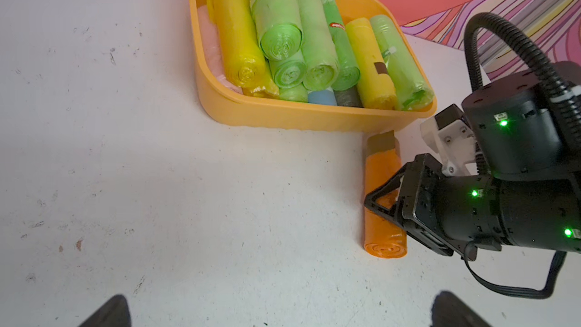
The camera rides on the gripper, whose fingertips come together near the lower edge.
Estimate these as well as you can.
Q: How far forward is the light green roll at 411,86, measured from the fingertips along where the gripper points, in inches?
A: 12.9 in
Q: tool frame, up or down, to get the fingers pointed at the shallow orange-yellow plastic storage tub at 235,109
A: Down
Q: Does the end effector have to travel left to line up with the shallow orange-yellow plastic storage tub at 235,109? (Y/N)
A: Y
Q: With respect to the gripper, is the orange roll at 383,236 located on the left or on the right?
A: Right
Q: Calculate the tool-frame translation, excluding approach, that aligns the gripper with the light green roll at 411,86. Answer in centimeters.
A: 17.7 cm to the right, 3.5 cm down
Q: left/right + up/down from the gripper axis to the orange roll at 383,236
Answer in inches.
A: 4.6 in to the right, 6.1 in down
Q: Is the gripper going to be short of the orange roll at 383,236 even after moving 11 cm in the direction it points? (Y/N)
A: Y
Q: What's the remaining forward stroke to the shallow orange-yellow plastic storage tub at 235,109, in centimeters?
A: 22.9 cm
